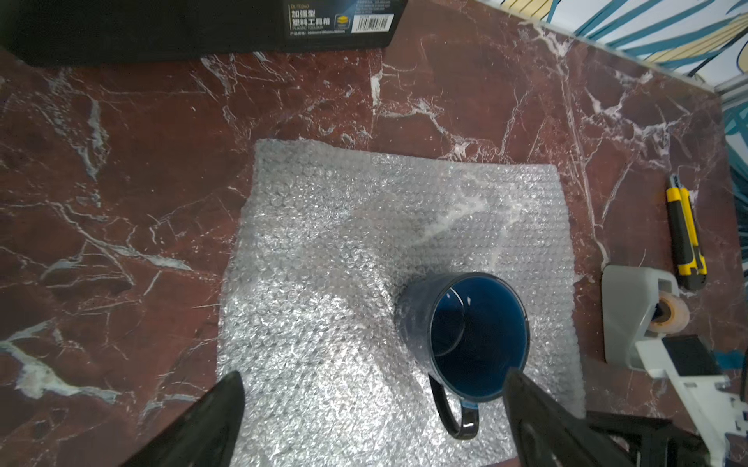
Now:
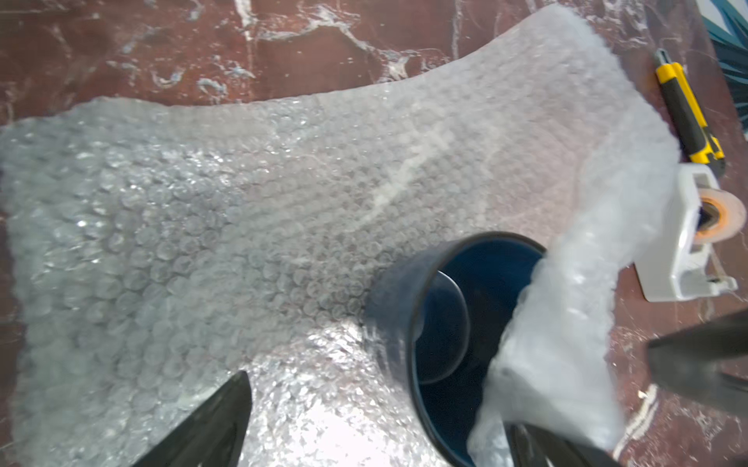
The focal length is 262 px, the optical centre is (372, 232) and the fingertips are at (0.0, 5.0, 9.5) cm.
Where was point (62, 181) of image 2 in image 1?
[282, 174]
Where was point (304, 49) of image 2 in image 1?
[404, 126]
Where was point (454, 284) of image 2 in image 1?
[459, 299]
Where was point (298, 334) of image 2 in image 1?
[360, 295]
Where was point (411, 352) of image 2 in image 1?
[428, 328]
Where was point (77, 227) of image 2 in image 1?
[281, 199]
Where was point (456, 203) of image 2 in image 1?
[476, 251]
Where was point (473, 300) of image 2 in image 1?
[469, 314]
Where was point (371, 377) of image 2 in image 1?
[393, 338]
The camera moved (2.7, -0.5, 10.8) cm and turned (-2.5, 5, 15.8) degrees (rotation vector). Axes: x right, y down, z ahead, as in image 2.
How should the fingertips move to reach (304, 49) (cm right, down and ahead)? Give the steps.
Match in image 1: (404, 126)
Lens distortion: small
Corrected for the turn = (404, 126) rotated by (2.5, -5, -15.8) degrees = (350, 111)
Parallax in y = 111 - 49 = 62 px
Pixels from centre = 111 - 232 = -121 px
Depth = (focal length · move down - pixels from centre · move ahead) / parallax = (262 · (-0.5) - (-121) · 10.8) / 62 = (-131 - (-1306.8)) / 62 = 1175.8 / 62 = 19.0 cm
Right of the camera ≈ -5.0 cm
Down from the camera ≈ -12.5 cm
Offset = (right, down, depth) - fingertips = (-5.0, -12.5, 19.0) - (0.0, 5.0, 9.5) = (-5.0, -17.5, 9.5) cm
Between the fingers? no
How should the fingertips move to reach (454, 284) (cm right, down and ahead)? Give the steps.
Match in image 1: (459, 299)
Lens distortion: small, but non-square pixels can throw off triangulation
Depth by eye ≈ 19.1 cm
Right of the camera ≈ 5.9 cm
Down from the camera ≈ 3.5 cm
Offset = (right, down, depth) - fingertips = (5.9, 3.5, 19.1) - (0.0, 5.0, 9.5) = (5.9, -1.5, 9.6) cm
Between the fingers? no
